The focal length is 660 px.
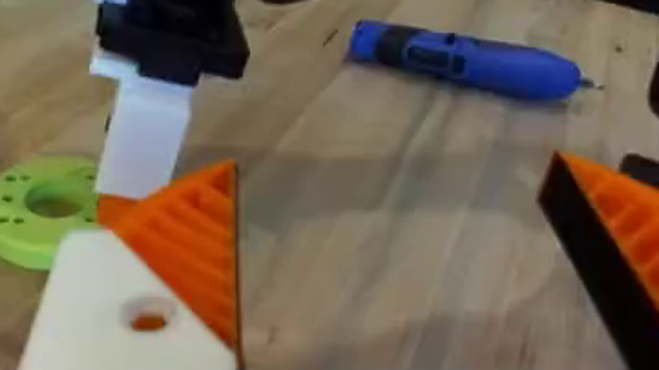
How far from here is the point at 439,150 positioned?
0.546 metres

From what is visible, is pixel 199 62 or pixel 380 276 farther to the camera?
pixel 380 276

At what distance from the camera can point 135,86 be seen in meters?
0.283

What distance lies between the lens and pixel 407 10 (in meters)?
0.771

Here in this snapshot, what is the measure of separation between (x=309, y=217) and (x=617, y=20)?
57.5cm

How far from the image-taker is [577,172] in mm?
172

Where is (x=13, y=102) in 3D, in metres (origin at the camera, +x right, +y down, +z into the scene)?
(-0.243, -0.063, 0.482)

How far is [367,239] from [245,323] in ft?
0.366

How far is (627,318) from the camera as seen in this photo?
0.148 metres

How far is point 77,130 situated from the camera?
471 mm

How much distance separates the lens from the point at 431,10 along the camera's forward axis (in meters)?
0.783

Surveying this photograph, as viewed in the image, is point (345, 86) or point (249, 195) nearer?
point (249, 195)

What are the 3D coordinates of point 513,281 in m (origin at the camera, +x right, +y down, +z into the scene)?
(0.113, 0.060, 0.440)

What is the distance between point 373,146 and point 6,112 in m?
0.284

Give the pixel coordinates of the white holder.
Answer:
[99,345]

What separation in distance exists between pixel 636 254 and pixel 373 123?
0.417m

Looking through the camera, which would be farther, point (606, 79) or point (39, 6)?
point (606, 79)

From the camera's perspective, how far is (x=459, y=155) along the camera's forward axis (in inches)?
21.41
